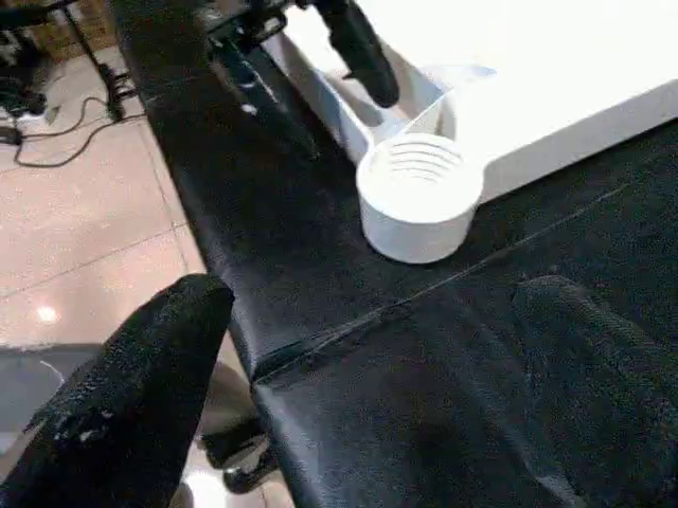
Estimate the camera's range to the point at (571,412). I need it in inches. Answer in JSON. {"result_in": 2.8}
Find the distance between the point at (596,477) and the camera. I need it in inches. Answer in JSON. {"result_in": 2.6}
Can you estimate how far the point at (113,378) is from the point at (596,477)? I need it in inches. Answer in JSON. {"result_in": 3.2}
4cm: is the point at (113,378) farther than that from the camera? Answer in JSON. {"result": true}
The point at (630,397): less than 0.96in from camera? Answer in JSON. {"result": false}
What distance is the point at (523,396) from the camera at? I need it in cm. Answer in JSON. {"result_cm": 21.9}
